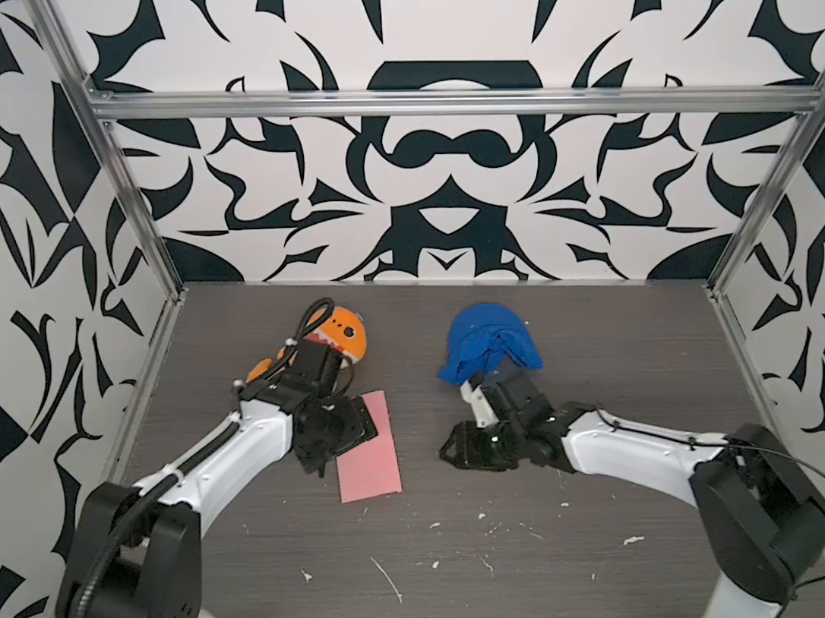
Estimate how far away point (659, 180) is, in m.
1.10
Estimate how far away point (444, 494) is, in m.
0.93
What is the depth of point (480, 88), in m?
0.96
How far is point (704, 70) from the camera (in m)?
0.94
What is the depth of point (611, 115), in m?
1.00
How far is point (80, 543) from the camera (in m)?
0.46
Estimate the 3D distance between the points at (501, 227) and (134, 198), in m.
0.71
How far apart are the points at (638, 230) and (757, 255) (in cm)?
24.3
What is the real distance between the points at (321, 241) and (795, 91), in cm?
88.6
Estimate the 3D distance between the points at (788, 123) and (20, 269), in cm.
126.4
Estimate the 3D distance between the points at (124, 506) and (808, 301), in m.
1.09
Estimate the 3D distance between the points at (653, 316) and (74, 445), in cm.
113.1
